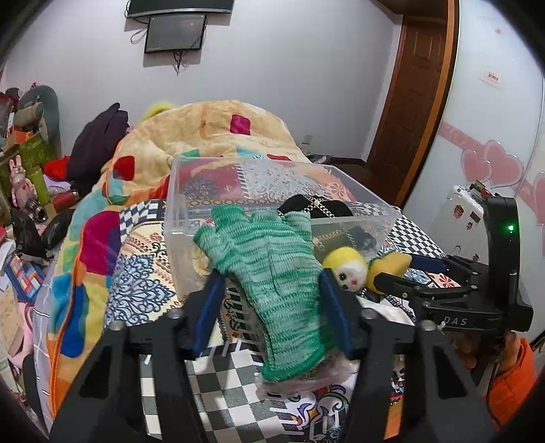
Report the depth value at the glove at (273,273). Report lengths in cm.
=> About 10.7cm
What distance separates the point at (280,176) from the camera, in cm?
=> About 33.0cm
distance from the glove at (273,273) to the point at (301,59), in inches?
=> About 72.3in
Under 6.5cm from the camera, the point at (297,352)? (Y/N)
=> N
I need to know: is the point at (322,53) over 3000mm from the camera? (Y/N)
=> N
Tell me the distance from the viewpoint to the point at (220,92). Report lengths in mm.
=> About 1322mm
